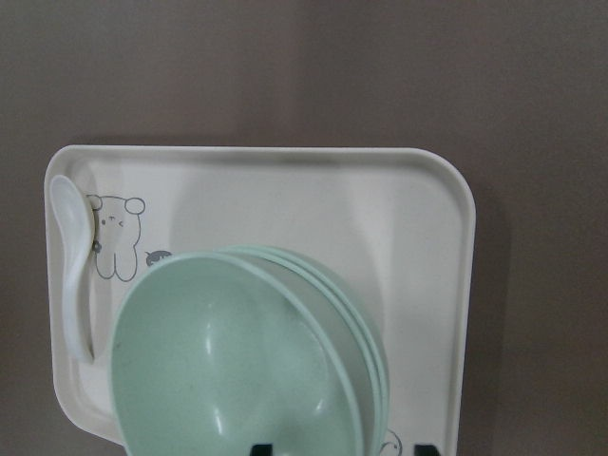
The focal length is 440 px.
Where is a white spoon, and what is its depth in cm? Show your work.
Location: (72, 211)
Opposite edges: (69, 178), (87, 362)
Apparent size = √((87 − 69)² + (362 − 178)²) = 185 px
Physical size ≈ 14.0 cm
Depth = focal length × physical size / apparent size = 440 × 14.0 / 185 = 33.3 cm
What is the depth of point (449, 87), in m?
0.218
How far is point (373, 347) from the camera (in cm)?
20.5
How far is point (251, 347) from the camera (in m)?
0.245
